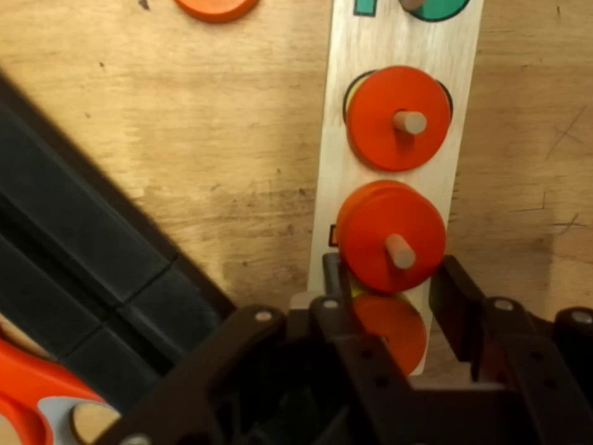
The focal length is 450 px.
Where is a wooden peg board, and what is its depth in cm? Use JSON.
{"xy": [379, 39], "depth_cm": 16.7}
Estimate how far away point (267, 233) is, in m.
0.190
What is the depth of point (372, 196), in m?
0.158
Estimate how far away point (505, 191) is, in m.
0.190
